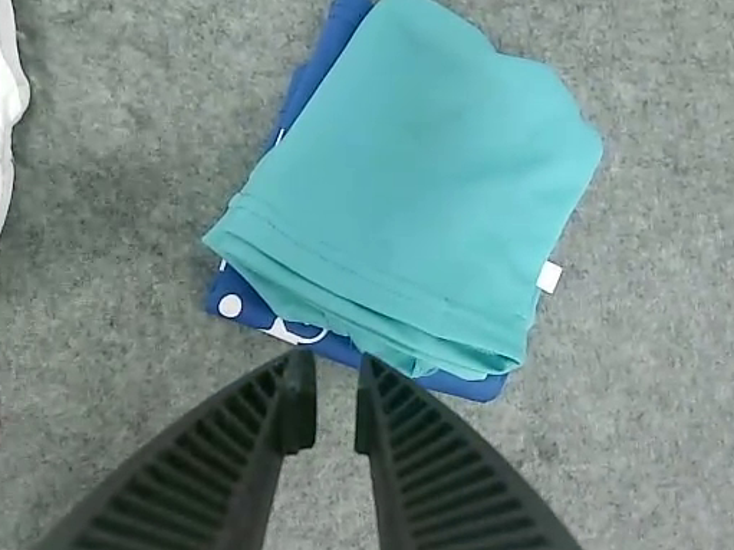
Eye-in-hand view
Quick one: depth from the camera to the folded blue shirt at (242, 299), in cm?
29 centimetres.
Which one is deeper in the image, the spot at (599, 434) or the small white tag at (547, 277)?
The spot at (599, 434).
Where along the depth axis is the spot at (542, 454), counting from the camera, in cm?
36 centimetres.
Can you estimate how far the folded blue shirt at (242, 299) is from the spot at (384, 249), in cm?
7 centimetres.
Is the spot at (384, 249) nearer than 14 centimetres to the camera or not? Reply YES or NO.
NO.
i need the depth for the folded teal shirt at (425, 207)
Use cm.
29 centimetres.
